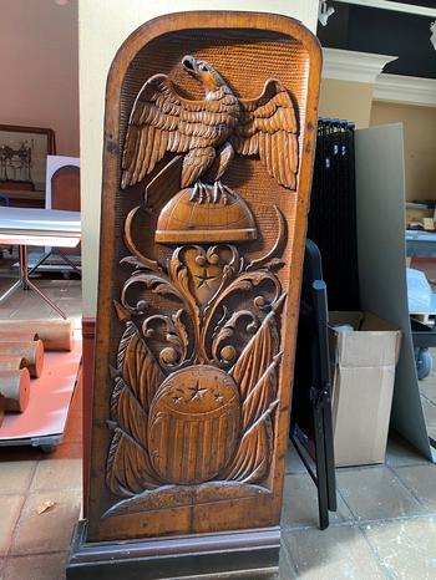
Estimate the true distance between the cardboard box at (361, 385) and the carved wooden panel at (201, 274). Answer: 1.09 metres
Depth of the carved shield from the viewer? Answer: 1.94 metres
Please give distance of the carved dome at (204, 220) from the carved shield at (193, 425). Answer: 0.62 metres
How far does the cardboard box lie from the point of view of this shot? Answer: 2.61 metres
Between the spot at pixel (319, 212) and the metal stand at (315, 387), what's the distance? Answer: 0.95 metres
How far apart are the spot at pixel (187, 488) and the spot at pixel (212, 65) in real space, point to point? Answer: 1.24 metres
